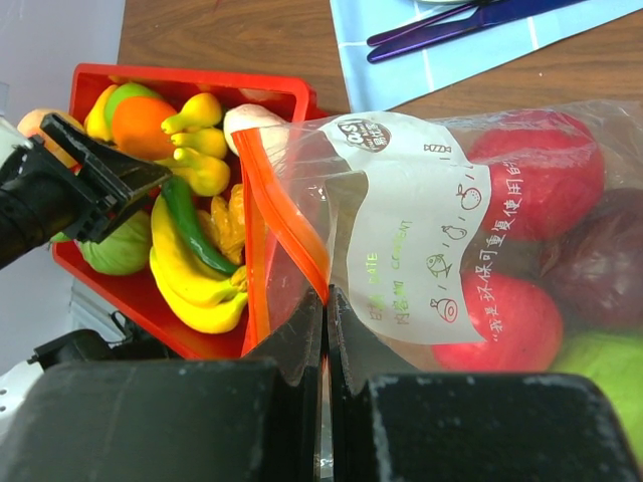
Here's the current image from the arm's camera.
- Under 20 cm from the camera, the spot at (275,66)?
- No.
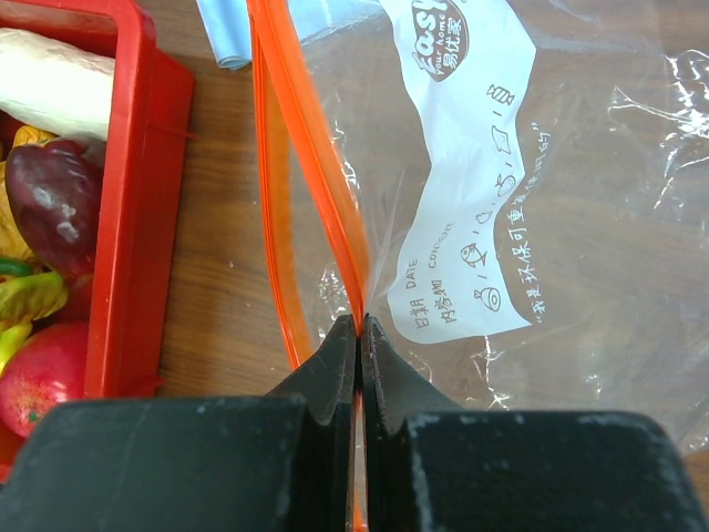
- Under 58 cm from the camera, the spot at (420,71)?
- Yes.
